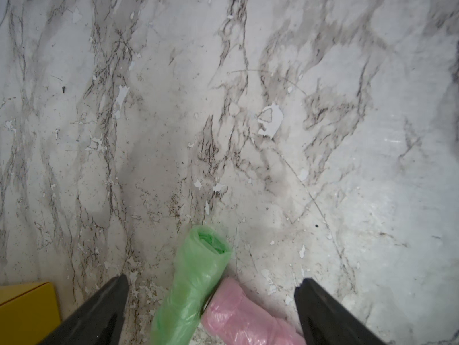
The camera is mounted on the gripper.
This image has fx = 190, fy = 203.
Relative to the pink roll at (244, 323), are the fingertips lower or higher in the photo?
In the photo, the fingertips appear higher than the pink roll at (244, 323).
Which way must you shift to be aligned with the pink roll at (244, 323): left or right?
Confirmed: right.
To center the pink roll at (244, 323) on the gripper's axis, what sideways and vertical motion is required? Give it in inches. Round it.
Move the gripper 1 in to the right and 3 in down.
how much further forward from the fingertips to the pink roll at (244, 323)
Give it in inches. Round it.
Close to 1 in.
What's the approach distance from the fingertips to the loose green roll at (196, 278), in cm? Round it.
Roughly 4 cm ahead of the tips.
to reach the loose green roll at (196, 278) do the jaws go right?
no
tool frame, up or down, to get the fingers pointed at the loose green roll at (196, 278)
Shift down.
